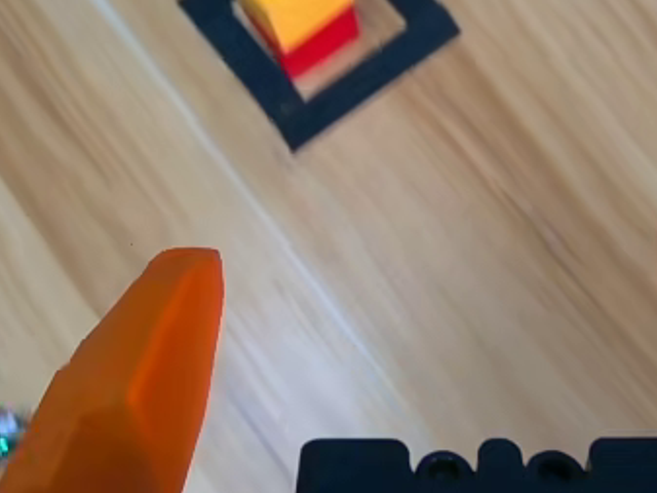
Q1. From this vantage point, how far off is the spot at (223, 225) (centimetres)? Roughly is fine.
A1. Roughly 37 centimetres from the viewpoint.

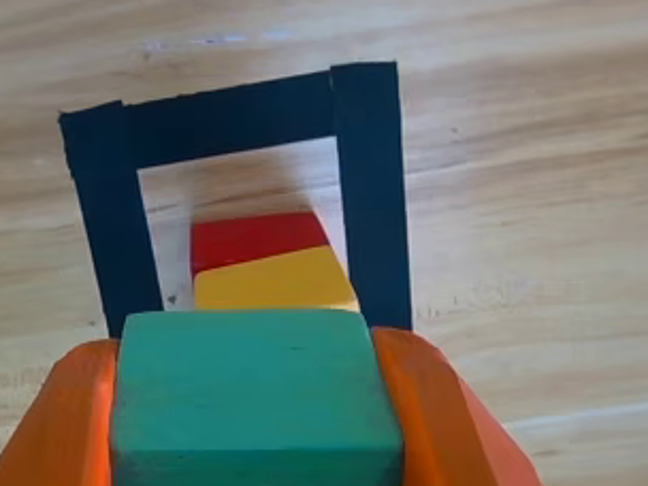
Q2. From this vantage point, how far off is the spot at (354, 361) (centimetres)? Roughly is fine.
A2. Roughly 13 centimetres from the viewpoint.

